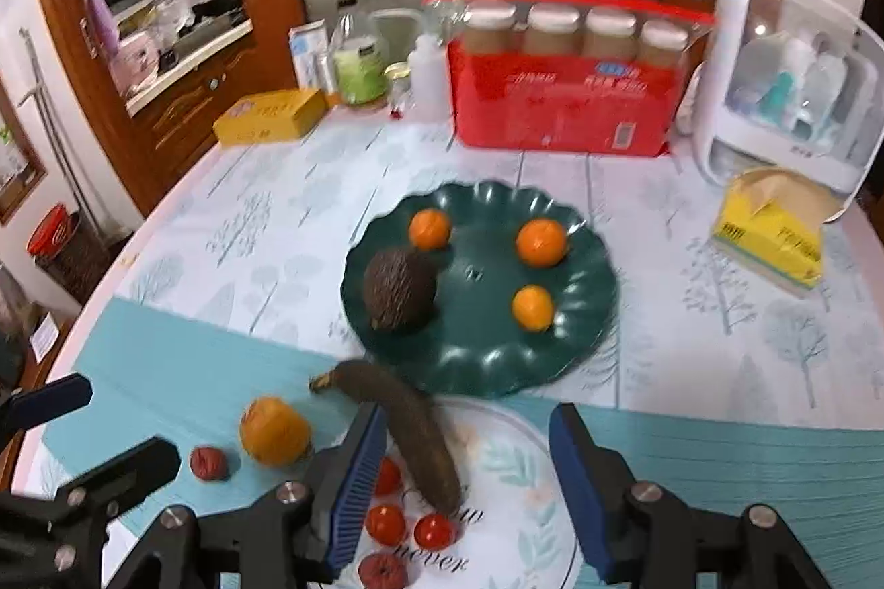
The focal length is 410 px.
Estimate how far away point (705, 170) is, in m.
0.457
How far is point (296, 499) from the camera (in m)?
0.073
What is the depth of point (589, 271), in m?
0.360
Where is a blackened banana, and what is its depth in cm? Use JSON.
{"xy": [402, 422], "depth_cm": 27.3}
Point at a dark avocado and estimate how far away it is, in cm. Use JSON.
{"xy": [398, 287], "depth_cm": 31.4}
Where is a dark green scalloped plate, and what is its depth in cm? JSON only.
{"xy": [560, 354], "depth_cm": 30.8}
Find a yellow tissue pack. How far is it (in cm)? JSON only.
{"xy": [772, 244], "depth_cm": 33.7}
